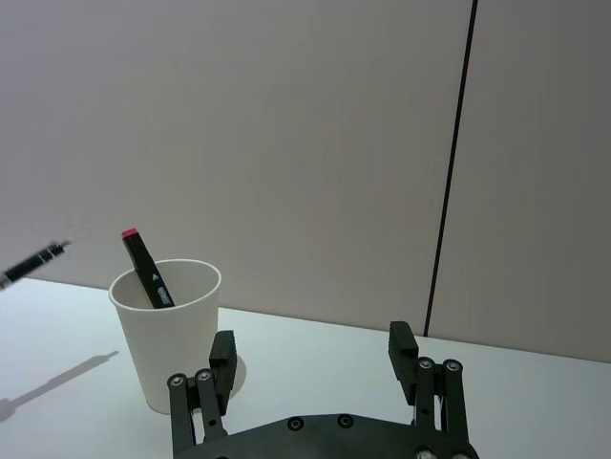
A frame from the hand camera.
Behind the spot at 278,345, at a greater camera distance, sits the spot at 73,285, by 4 inches.
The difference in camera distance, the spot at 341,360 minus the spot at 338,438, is 12 inches.
